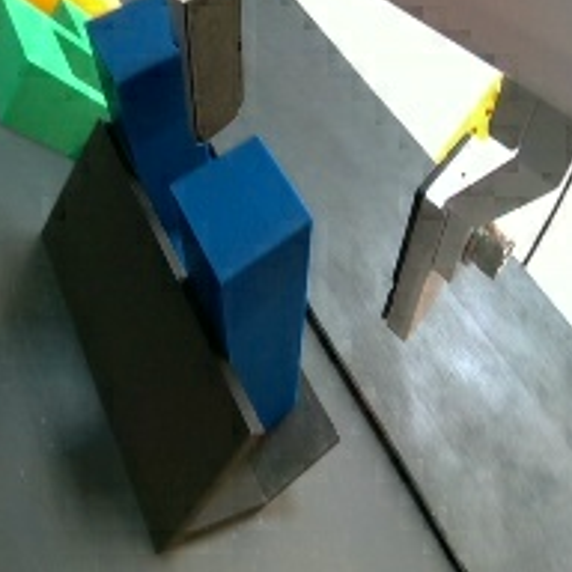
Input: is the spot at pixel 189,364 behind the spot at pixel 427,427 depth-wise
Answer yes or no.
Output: no
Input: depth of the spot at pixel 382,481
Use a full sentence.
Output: The depth of the spot at pixel 382,481 is 31.5 cm.
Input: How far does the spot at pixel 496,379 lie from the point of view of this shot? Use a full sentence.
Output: The distance between the camera and the spot at pixel 496,379 comes out to 37.8 cm.
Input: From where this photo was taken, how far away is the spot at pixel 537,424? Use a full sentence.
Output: The range from the camera to the spot at pixel 537,424 is 36.5 cm.
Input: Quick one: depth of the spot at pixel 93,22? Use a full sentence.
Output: The depth of the spot at pixel 93,22 is 16.5 cm.
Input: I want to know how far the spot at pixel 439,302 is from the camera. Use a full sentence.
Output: The picture puts the spot at pixel 439,302 at a depth of 40.7 cm.
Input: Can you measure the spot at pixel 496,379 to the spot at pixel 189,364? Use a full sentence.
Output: Going straight from the spot at pixel 496,379 to the spot at pixel 189,364 covers 30.7 cm.
